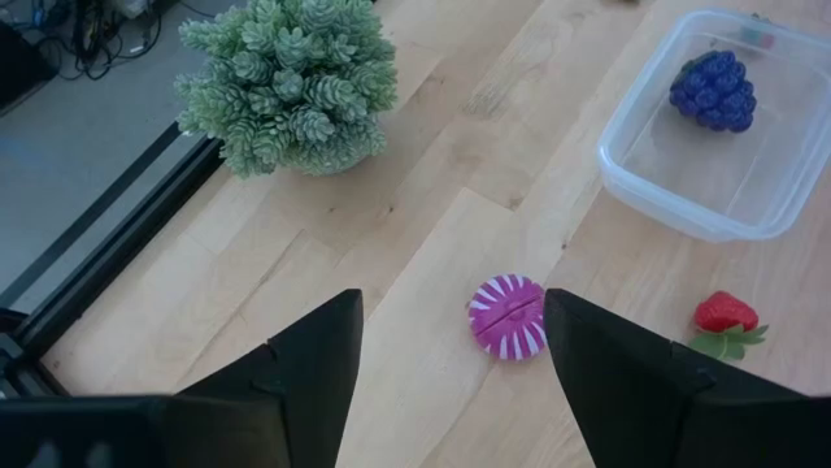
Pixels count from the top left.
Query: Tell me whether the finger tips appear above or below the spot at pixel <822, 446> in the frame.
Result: Above
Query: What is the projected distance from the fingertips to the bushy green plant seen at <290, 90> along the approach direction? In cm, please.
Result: 16.9
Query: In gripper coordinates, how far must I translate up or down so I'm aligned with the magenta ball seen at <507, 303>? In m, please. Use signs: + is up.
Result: -0.072
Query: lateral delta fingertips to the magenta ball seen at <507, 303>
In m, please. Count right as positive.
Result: +0.044
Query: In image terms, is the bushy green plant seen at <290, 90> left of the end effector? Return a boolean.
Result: True
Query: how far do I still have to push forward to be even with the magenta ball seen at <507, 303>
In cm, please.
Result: 13.5
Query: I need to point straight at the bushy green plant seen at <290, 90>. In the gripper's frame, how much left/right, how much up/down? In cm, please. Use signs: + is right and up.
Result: -8.8, +5.3
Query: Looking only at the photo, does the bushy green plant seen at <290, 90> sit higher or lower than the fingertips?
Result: Higher
